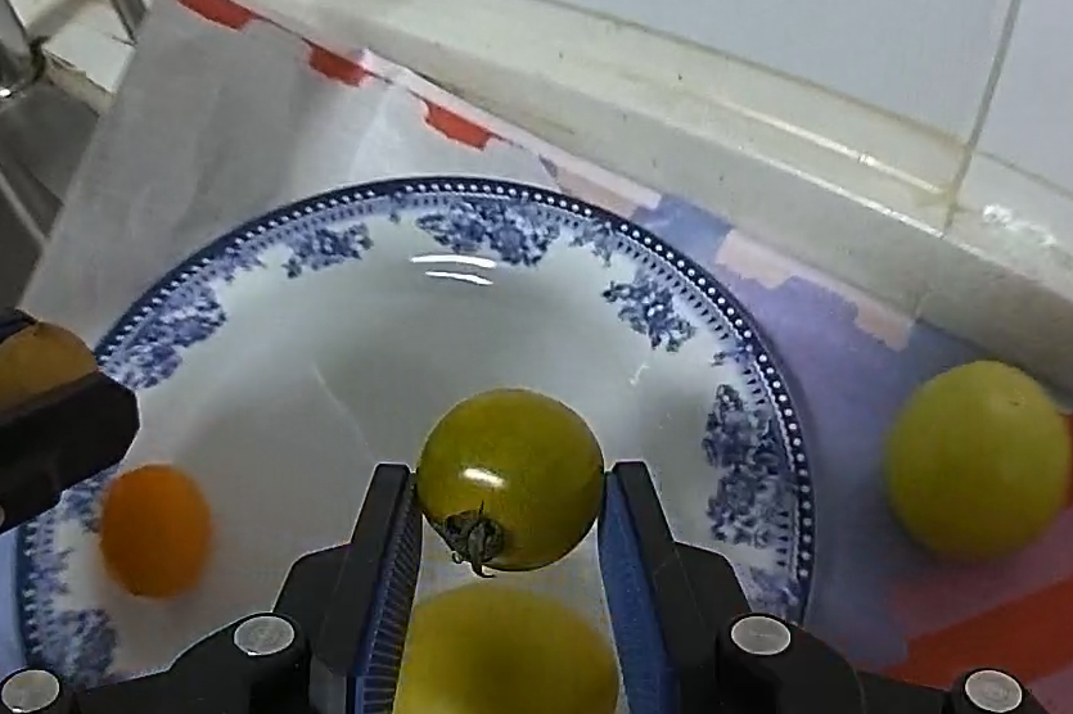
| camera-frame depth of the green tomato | 107 mm |
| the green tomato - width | 27 mm |
